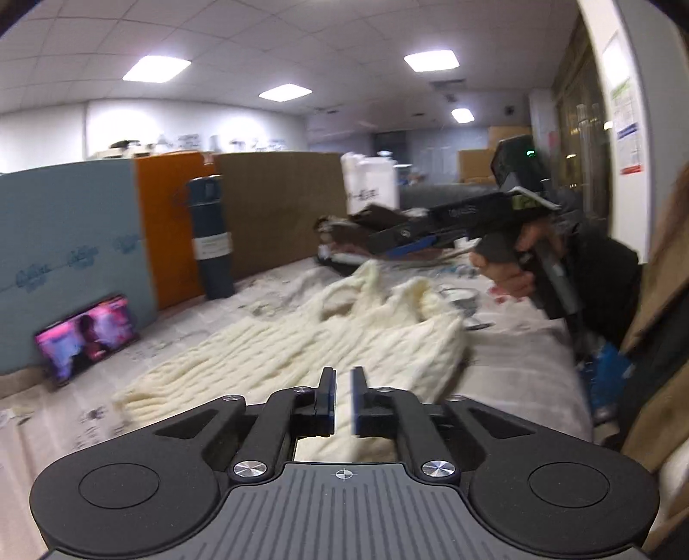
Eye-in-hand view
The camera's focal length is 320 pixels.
Locate a printed bed sheet with one point. Write "unknown" for anything that's not in the picture.

(517, 345)

What is the depth value of the orange board? Tell me briefly. Write "unknown" for anything that's not in the picture.

Close to 533mm.

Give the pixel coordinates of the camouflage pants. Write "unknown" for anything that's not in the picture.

unknown

The spot at pixel (537, 346) is how far from the camera? Tell me briefly.

Approximately 287mm.

Need depth of the dark blue flask from the camera. Answer in a sentence. Write "unknown" for anything that's not in the picture.

The depth is 541mm.

